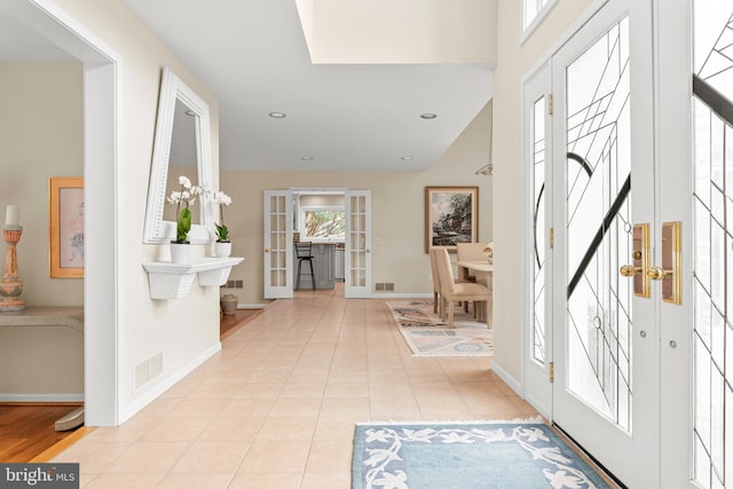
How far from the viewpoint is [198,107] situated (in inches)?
144

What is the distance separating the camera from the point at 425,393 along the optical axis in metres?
2.97

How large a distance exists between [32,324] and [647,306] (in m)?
3.44

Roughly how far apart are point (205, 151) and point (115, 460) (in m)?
2.54

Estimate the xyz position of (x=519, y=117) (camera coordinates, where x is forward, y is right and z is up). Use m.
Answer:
(2.95, 1.00, 0.83)

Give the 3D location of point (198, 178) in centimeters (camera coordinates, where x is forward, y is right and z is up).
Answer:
(374, -139, 55)

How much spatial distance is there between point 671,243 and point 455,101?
323cm

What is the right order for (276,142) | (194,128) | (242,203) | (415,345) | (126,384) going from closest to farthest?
(126,384) → (194,128) → (415,345) → (276,142) → (242,203)

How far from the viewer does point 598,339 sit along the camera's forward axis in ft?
6.54

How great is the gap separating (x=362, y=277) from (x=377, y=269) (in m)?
0.32

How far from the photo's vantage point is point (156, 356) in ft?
9.63

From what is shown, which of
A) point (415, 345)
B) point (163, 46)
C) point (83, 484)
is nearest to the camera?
point (83, 484)

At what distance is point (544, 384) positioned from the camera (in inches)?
99.7

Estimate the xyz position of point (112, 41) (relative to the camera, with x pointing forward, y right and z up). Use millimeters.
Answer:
(2463, -1388, 1109)

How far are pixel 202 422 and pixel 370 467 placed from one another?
109cm

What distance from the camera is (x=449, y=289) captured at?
17.5 feet

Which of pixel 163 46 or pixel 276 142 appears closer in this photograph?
pixel 163 46

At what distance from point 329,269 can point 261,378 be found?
6.91 meters

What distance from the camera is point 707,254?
1.37 m

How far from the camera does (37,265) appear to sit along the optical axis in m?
3.33

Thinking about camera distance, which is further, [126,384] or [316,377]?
[316,377]

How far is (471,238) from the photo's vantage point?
28.1 feet

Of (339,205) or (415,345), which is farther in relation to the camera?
(339,205)
